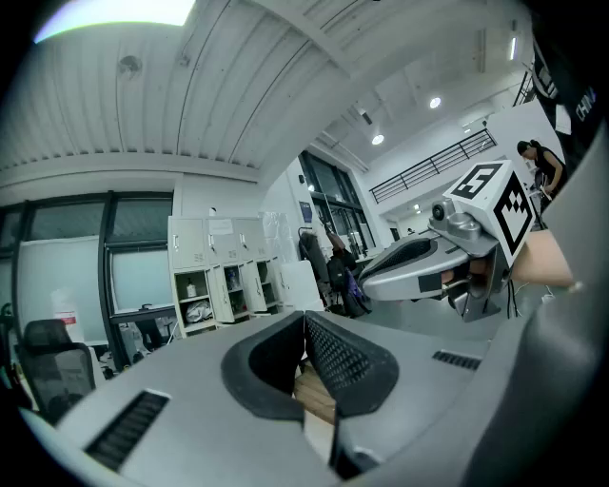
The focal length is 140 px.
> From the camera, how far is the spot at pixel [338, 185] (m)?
About 5.12 meters.
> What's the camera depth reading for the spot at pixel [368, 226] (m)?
It's about 5.54 meters away.
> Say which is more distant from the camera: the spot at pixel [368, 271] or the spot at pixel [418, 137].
The spot at pixel [418, 137] is the farther one.
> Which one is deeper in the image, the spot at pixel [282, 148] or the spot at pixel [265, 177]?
That would be the spot at pixel [265, 177].
